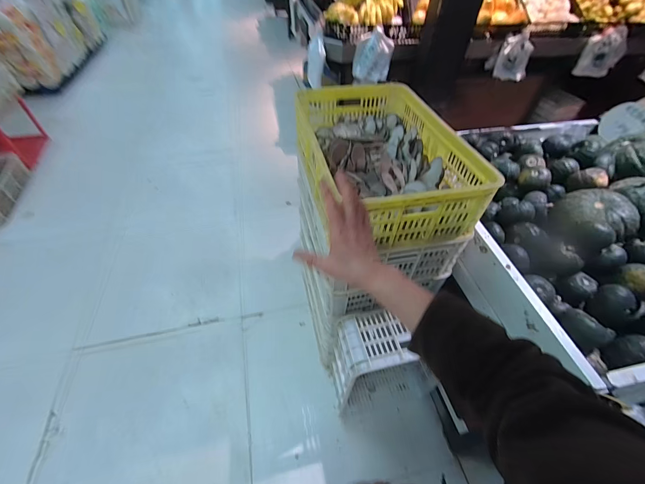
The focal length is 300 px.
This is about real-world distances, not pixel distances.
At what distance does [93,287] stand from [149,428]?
0.946 m

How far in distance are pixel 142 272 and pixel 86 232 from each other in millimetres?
616

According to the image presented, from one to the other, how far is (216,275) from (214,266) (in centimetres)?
7.7

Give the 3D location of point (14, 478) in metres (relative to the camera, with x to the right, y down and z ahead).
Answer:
(-1.261, 0.966, 1.216)

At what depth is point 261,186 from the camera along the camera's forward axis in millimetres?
2471

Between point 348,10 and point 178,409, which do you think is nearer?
point 178,409

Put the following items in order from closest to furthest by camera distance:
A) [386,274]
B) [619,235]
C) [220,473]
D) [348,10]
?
[386,274] < [619,235] < [220,473] < [348,10]

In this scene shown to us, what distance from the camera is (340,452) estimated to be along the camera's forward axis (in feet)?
4.110

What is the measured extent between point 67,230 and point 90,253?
0.312 metres

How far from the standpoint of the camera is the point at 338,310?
100.7cm

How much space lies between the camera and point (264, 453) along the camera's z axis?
126.6cm

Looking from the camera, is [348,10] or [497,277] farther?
[348,10]

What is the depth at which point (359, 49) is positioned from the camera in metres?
2.324

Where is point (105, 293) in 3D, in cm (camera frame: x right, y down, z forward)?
(-128.5, 30.7, 175.9)

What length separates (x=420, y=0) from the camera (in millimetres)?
2218

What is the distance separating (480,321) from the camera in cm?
33.7

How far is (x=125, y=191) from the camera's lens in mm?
2426

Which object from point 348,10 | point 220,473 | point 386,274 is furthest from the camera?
point 348,10

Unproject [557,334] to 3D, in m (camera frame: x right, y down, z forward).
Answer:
(0.553, 0.217, 0.700)

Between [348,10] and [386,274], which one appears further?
[348,10]

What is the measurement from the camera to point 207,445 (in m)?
1.280

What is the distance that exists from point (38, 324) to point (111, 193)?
1146 mm

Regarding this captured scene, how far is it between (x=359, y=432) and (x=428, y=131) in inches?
49.61
